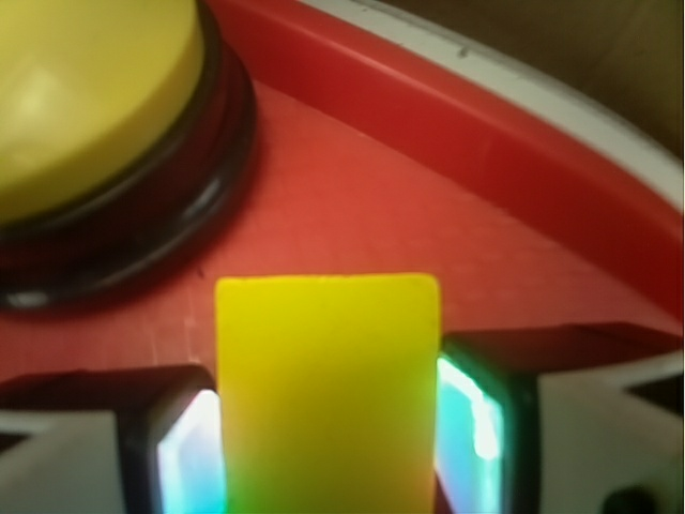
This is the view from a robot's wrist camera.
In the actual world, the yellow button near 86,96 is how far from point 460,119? About 3.0 inches apart.
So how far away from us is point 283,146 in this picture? The camera is 3.7 inches from point 283,146.
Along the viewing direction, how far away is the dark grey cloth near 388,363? I can't find the dark grey cloth in this picture.
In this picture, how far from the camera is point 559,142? 3.1 inches or so.
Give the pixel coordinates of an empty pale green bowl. I'd need a view that shows the empty pale green bowl, and this one doesn't.
